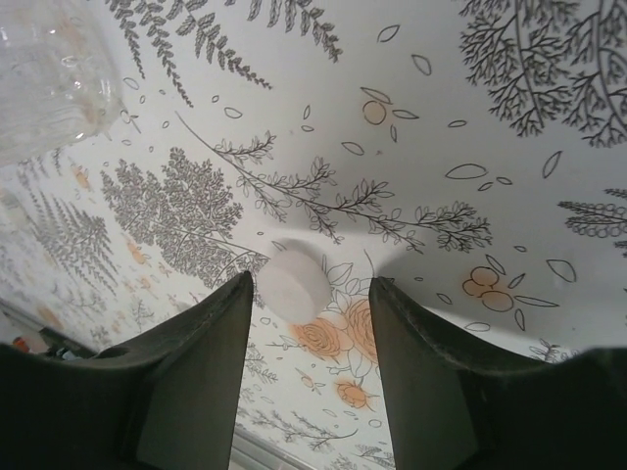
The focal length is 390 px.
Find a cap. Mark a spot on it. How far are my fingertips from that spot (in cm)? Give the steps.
Where the fingertips would meet: at (310, 283), depth ≈ 14.9 cm
Cap: at (292, 282), depth ≈ 16.4 cm
Forward = object depth − fingertip depth = 16.4 − 14.9 = 1.5 cm
Right of the fingertips ≈ -0.8 cm
Down from the fingertips ≈ 0.2 cm
Total distance = √(forward² + right² + down²) = √(1.5² + (-0.8)² + 0.2²) = 1.7 cm
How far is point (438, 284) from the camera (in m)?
0.13
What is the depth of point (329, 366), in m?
0.20
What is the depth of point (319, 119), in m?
0.13
